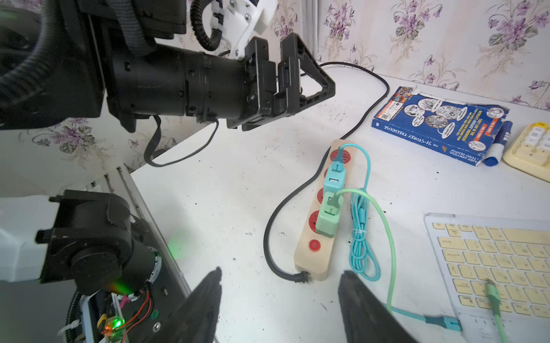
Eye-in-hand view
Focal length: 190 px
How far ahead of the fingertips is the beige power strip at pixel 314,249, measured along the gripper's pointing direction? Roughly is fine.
0.13 m
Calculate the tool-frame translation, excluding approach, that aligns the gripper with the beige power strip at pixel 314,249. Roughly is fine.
0.05 m to the right; 0.12 m down
